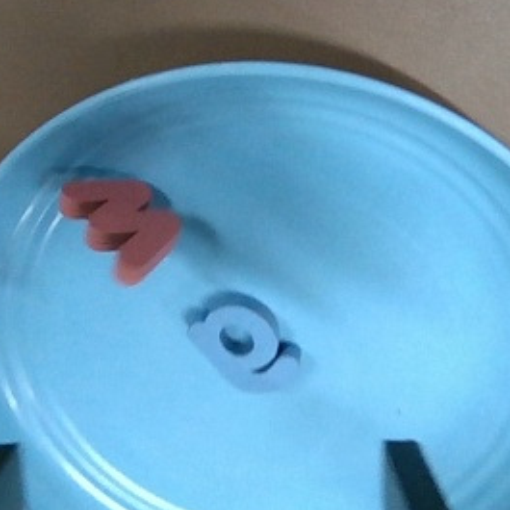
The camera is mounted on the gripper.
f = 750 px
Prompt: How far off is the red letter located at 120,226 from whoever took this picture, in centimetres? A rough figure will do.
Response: 21 centimetres, roughly.

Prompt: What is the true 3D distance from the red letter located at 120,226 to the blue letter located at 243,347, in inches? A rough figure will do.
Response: It comes to 2 inches.

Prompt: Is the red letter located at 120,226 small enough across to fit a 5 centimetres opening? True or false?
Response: True.

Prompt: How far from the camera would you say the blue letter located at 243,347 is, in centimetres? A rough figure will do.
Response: Around 22 centimetres.

